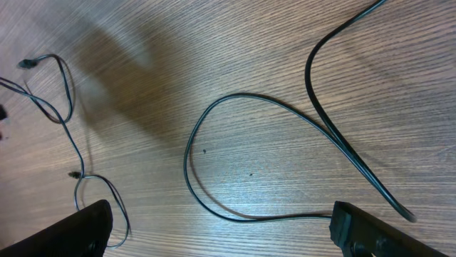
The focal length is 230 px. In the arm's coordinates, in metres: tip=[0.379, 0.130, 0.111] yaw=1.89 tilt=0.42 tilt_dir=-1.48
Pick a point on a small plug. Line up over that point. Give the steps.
Small plug: at (27, 63)
Spot straight below the gripper: (283, 126)
Offset right in the picture ~ -0.370 m
Offset up in the picture ~ 0.041 m
Picture right, in the arm's axes = (cos(yaw), sin(yaw)) = (cos(1.89), sin(1.89)) = (-0.314, 0.949)
Picture up, in the arm's axes = (-sin(yaw), cos(yaw)) = (-0.949, -0.314)
Move = offset right * picture right + offset up * picture up = -0.370 * (-0.314, 0.949) + 0.041 * (-0.949, -0.314) = (0.077, -0.364) m
New position = tip + move = (0.379, 0.130) + (0.077, -0.364) = (0.456, -0.234) m
Length of the move = sqrt(0.077**2 + (-0.364)**2) = 0.372 m
Lined up to begin with (within 0.02 m)? 0.372 >= 0.02, so no
